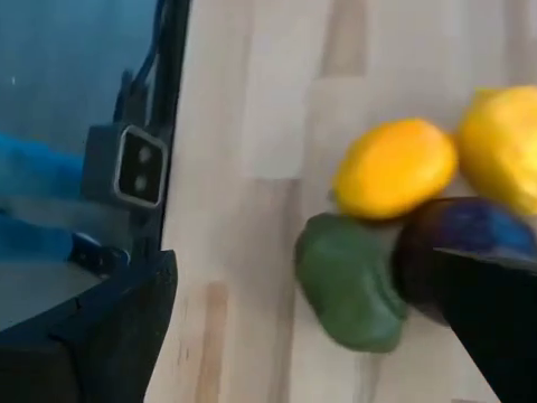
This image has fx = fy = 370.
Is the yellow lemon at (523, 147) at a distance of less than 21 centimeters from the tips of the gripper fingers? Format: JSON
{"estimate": true}
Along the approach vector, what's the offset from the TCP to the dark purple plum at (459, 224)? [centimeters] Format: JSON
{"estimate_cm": 5.5}
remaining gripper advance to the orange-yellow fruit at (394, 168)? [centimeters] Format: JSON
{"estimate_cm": 7.6}
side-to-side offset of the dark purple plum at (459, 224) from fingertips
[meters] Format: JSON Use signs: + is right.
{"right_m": 0.075}
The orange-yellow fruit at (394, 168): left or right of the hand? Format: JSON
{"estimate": "right"}
